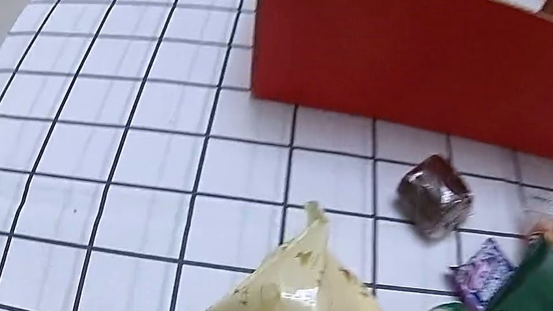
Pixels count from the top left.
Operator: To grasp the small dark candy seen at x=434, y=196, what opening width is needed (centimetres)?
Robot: ~3.5 cm
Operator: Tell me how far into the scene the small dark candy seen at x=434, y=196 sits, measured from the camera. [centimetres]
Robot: ~24.0 cm
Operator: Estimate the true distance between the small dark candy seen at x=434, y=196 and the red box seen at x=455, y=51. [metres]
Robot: ~0.075 m
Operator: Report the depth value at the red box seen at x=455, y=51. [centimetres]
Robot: ~22.7 cm
